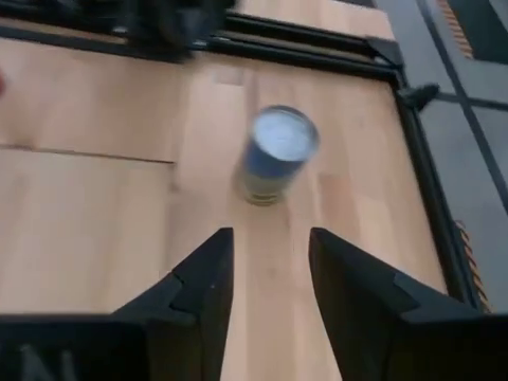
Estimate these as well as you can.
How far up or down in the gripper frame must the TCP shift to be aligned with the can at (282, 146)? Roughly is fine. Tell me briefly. Shift 2 cm down.
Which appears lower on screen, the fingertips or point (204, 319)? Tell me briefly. In the picture, point (204, 319) appears lower than the fingertips.
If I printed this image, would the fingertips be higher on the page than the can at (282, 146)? No.
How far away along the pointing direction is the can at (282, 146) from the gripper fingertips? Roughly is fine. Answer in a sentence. In the pointing direction, the distance still to close between the jaws and the can at (282, 146) is 23 cm.
